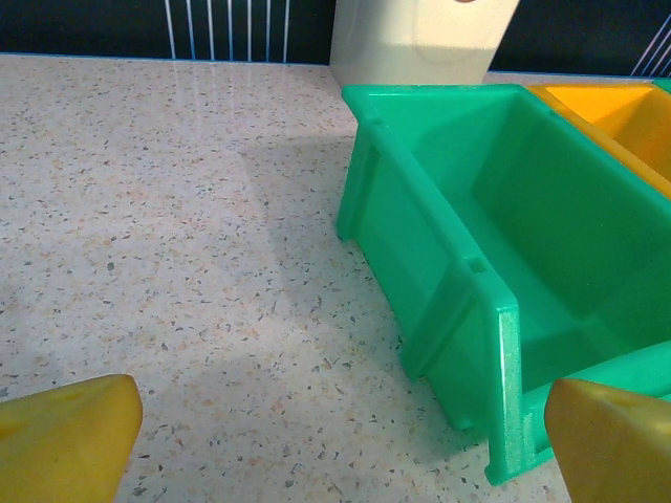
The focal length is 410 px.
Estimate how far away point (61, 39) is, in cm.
37.0
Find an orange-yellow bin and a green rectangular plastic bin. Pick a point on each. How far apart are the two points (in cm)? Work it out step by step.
Orange-yellow bin: pixel (625, 119), depth: about 29.2 cm
Green rectangular plastic bin: pixel (516, 246), depth: about 25.8 cm
Gap in the image plane: about 13.3 cm
Depth gap = 29.2 - 25.8 = 3.4 cm
Total distance = sqrt(gap in the image plane^2 + depth gap^2) = sqrt(13.3^2 + 3.4^2) = 13.7 cm
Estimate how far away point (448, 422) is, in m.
0.178
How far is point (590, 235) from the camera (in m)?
0.210
